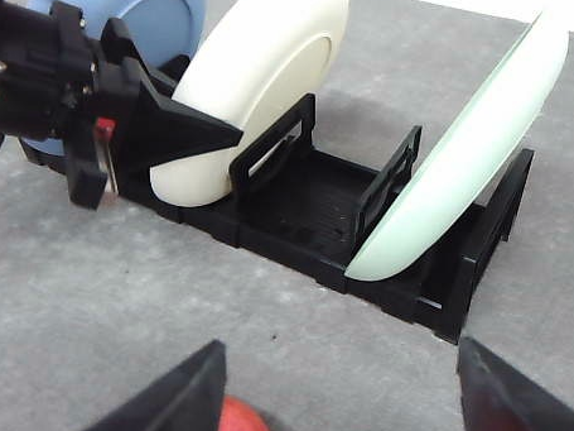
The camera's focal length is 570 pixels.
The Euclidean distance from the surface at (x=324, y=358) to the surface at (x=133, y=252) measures 0.169 metres.
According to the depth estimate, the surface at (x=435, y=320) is 0.357 metres from the camera.
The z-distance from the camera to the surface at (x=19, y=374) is 0.365 metres.
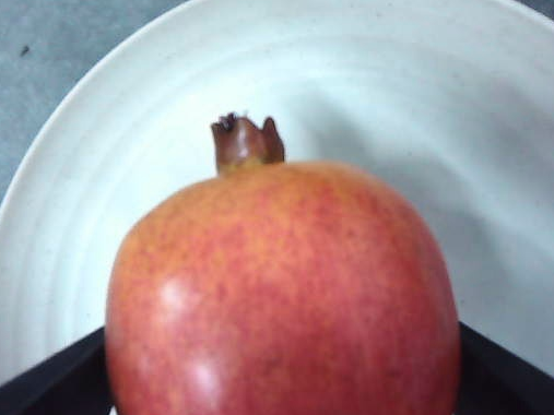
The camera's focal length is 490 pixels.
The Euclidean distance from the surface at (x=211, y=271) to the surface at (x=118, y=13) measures 0.138 metres.
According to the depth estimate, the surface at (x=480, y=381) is 0.101 metres from the camera.
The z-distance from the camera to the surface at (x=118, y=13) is 0.182 metres.
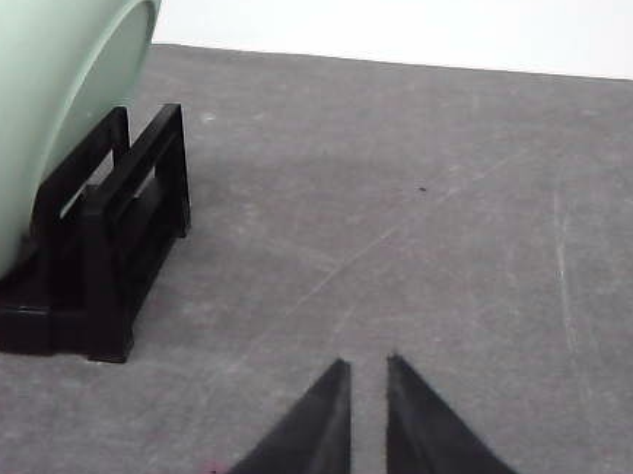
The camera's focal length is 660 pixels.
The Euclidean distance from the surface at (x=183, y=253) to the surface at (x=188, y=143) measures 0.147 metres.
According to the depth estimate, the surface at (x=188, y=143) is 0.499 metres from the camera.
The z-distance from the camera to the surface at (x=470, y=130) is 0.549 metres.
